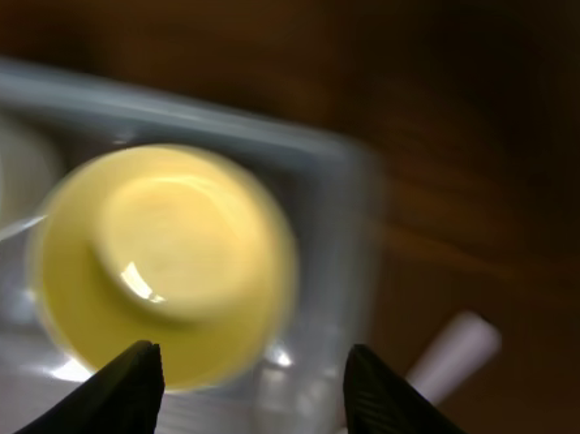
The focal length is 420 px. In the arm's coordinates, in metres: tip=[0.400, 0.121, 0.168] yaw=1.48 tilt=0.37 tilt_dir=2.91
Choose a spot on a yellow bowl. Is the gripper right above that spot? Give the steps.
Yellow bowl: at (97, 317)
Spot straight below the gripper: (234, 265)
Offset right in the image ≈ -0.078 m
Offset up in the image ≈ -0.028 m
Image right, in the arm's axes = (cos(yaw), sin(yaw)) = (cos(1.48), sin(1.48)) = (0.091, 0.996)
Image up, in the arm's axes = (-sin(yaw), cos(yaw)) = (-0.996, 0.091)
Move = offset right × image right + offset up × image up = -0.078 × (0.091, 0.996) + (-0.028) × (-0.996, 0.091) = (0.021, -0.080) m
Goal = tip + move = (0.400, 0.121) + (0.021, -0.080) = (0.421, 0.041) m
Length of the move = √(0.021² + (-0.080)²) = 0.083 m
Lined up (within 0.02 m)? 0.083 ≥ 0.02, so no
